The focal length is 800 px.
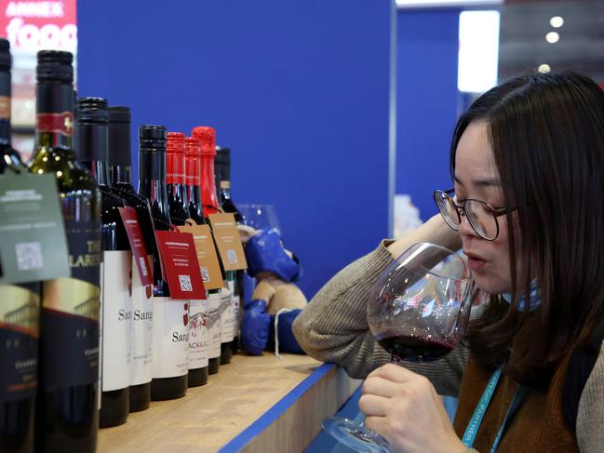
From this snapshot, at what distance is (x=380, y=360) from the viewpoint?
1.54m

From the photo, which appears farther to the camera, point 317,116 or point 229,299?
point 317,116

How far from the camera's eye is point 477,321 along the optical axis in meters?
1.47

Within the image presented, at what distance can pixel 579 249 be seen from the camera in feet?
3.83

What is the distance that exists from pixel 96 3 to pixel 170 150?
1.08 meters

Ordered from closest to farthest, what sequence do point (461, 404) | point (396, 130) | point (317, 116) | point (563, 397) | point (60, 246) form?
point (60, 246) < point (563, 397) < point (461, 404) < point (317, 116) < point (396, 130)

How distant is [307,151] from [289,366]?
736mm

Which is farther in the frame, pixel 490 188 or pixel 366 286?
pixel 366 286

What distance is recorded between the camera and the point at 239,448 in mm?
889

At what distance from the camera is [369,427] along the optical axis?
44.0 inches

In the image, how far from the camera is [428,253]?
1.23m

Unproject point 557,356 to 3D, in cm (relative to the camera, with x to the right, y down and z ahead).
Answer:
(37, 19, 117)

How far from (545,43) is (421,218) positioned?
1984 mm

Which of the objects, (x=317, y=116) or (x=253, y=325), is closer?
(x=253, y=325)

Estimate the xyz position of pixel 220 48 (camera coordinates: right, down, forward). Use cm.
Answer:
(-22, -47, 213)

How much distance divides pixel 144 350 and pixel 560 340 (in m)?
0.61

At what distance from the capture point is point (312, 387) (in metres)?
1.33

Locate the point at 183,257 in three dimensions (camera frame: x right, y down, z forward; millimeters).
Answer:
(-165, 43, 1124)

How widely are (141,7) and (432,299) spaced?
4.41 feet

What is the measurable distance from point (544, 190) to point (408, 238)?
16.7 inches

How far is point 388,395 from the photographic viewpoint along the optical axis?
1.09m

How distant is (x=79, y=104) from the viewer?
935 mm

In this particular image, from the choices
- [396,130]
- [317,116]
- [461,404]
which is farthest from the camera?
[396,130]
